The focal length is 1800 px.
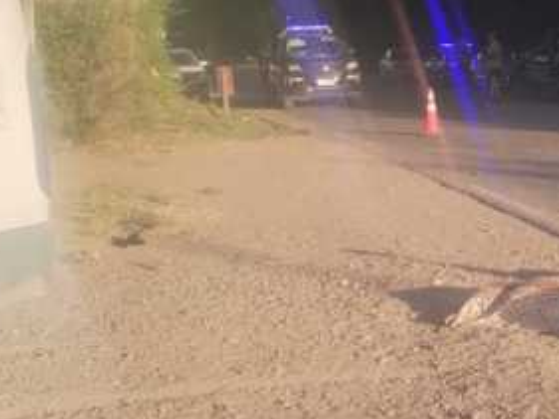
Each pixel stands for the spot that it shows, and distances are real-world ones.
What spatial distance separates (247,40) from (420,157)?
102ft

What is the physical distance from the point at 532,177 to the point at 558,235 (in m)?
5.65

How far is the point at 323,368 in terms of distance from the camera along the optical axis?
9.34 meters

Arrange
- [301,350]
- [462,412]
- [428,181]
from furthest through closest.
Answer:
[428,181] → [301,350] → [462,412]

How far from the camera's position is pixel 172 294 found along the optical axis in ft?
39.4

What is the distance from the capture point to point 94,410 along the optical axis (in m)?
8.71

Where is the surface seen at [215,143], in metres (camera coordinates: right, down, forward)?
(-0.89, -0.93, 25.89)

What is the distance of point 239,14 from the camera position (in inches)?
2095

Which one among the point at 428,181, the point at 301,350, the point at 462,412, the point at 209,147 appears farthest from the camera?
the point at 209,147

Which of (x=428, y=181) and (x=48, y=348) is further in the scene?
(x=428, y=181)

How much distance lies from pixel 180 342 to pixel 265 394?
159cm

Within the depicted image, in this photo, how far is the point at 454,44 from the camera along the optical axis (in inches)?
1768

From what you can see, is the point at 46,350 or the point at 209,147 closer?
the point at 46,350

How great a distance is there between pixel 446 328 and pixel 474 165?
1195 centimetres

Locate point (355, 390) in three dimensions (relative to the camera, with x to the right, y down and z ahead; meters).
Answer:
(0.37, 0.88, 8.79)

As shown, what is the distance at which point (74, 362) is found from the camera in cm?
992

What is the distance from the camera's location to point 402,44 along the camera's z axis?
48.9 m

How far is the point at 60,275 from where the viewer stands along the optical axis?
42.3 ft

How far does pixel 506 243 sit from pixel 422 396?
5.27 meters

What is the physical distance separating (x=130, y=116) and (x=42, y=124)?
1375cm

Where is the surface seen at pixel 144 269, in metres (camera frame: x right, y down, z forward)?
(-0.96, 0.43, 13.20)

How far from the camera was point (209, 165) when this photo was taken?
22351 mm

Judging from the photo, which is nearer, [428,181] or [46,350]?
[46,350]
